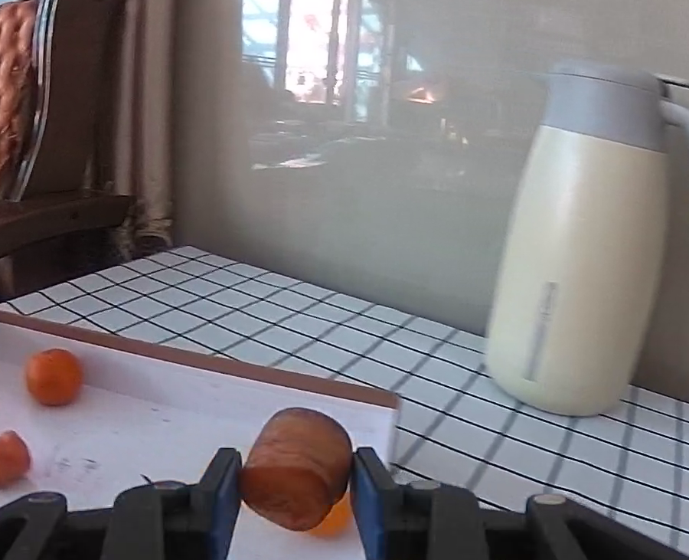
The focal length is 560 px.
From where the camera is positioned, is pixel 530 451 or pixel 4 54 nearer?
pixel 530 451

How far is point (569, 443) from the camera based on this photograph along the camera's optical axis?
399mm

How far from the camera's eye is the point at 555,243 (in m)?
0.412

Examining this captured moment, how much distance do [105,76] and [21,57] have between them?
12.5 cm

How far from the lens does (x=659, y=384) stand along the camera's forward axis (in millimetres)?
514

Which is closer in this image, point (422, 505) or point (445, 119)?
point (422, 505)

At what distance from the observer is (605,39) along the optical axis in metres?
0.476

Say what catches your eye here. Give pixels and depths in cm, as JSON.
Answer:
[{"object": "cream thermos jug", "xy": [577, 265], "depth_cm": 40.3}, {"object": "orange chunk", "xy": [3, 458], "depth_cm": 27.4}, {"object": "tray", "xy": [132, 432], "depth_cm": 35.2}, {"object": "reddish-brown fruit", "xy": [299, 477], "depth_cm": 12.1}, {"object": "checked tablecloth", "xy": [654, 458], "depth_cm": 38.3}]

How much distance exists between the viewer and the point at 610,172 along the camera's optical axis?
1.260ft

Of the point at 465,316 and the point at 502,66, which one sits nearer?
the point at 502,66

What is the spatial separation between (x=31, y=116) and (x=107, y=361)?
0.442 m

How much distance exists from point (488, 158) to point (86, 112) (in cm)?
51.2

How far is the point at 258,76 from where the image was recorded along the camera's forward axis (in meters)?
0.687

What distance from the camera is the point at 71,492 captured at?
0.945 feet

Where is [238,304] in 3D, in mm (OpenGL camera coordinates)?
(-108, -25, -582)

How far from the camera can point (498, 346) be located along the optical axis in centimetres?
46.6

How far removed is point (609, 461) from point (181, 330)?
15.12 inches

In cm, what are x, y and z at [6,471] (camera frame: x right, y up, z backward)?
(-19.2, -10.7, -27.4)
